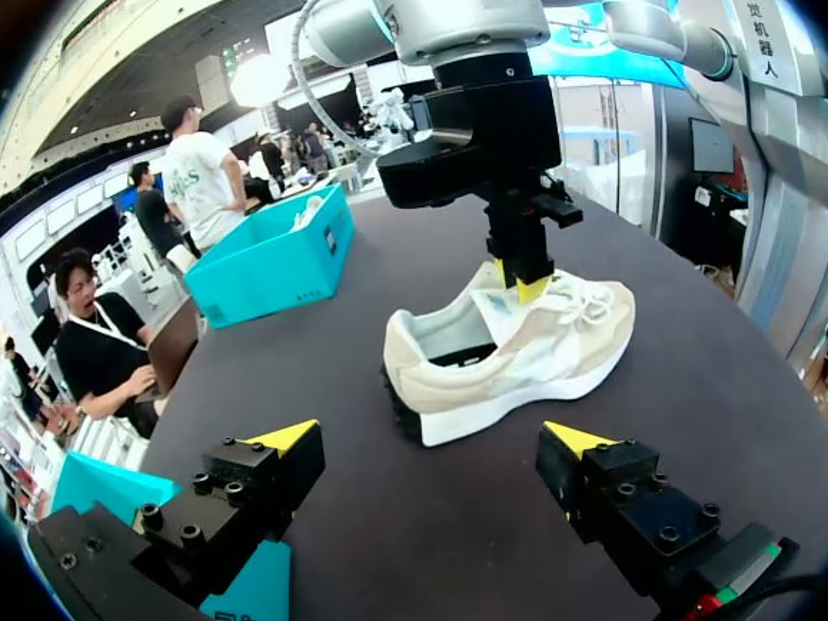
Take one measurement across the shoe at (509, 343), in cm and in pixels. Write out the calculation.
Actual span ≈ 13.5 cm
Opposite edges: (483, 265), (529, 402)
Span in the image = √((529 − 483)² + (402 − 265)²) = 145 px
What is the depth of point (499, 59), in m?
0.119
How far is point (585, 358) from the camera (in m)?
0.252
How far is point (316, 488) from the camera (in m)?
0.242
